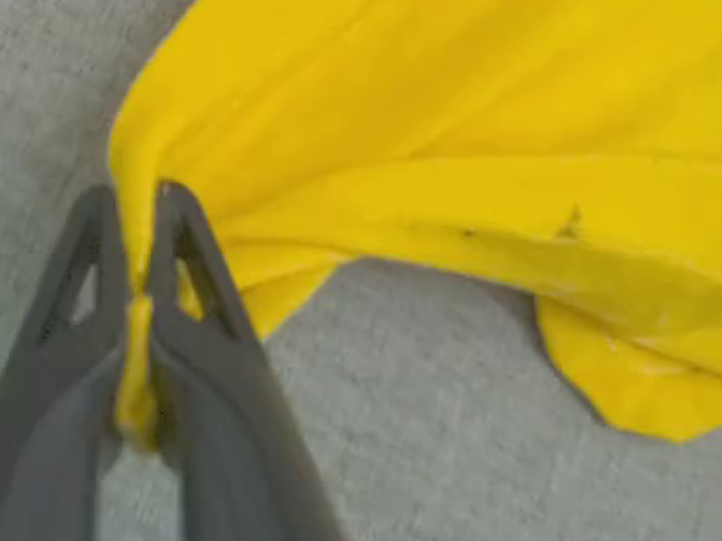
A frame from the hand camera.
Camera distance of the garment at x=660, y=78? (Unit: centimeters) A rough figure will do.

19 cm.

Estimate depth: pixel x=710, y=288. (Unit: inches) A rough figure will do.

7 in.

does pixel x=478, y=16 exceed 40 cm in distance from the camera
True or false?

False.

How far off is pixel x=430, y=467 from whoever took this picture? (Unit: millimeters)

157 mm.

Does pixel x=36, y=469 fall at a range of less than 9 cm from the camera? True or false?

True.

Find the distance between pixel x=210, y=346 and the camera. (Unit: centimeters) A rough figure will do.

8 cm.

